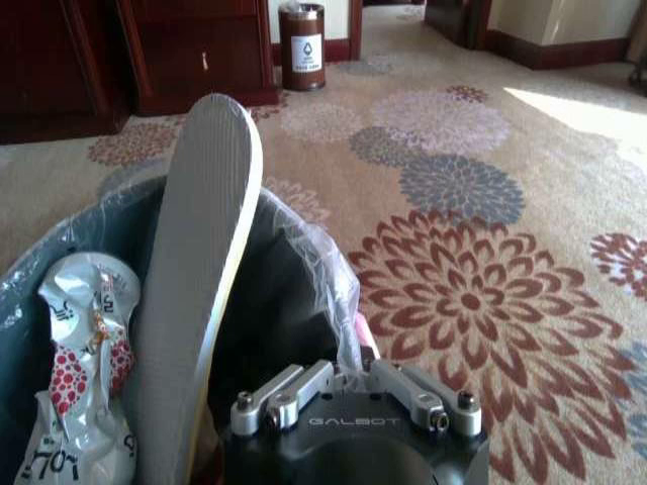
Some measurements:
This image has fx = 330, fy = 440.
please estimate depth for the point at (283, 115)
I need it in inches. 43.7 inches
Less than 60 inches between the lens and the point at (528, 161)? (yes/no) Yes
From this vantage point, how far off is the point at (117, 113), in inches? 48.4 inches
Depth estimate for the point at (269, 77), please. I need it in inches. 53.3 inches
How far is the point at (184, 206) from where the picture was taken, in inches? 8.0 inches
